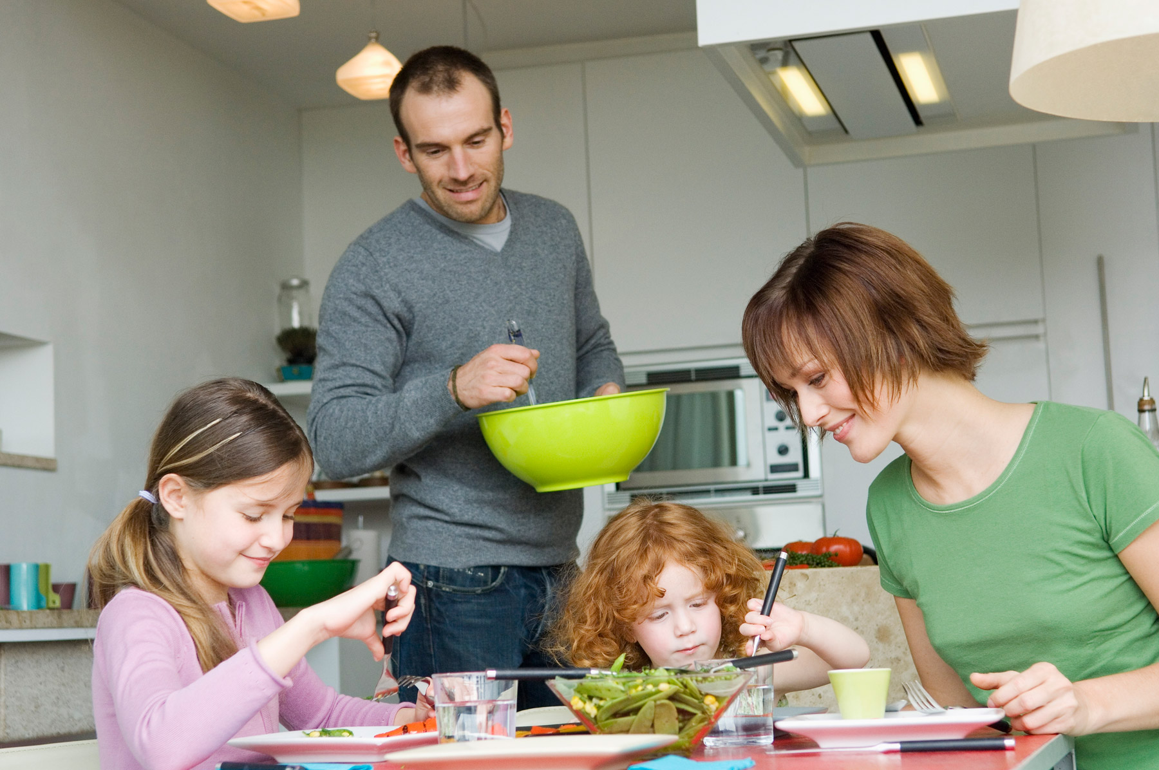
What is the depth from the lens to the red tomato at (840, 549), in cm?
392.0
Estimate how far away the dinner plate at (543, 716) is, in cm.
254.1
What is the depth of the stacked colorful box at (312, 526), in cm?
579.8
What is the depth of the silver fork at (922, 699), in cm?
225.6
